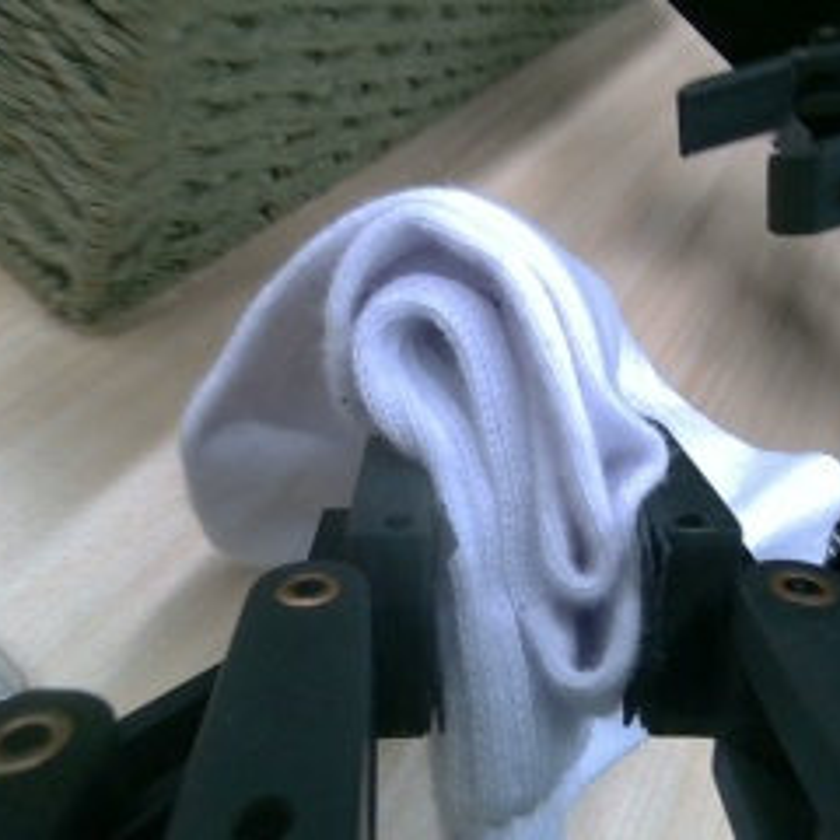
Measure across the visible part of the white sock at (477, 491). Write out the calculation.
Actual span ≈ 6.1 cm
Opposite edges: (262, 290), (635, 639)
Span in pixels = √((635 − 262)² + (639 − 290)²) = 511 px
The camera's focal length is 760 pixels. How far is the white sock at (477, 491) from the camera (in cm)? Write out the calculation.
Distance = focal length × actual span ÷ span in pixels = 760 × 6.1 ÷ 511 = 9.1 cm
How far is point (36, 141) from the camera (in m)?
0.133
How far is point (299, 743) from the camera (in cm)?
5.2
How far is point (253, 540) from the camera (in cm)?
13.9
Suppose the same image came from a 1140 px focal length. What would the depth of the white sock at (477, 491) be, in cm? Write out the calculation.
Distance = focal length × actual span ÷ span in pixels = 1140 × 6.1 ÷ 511 = 13.6 cm
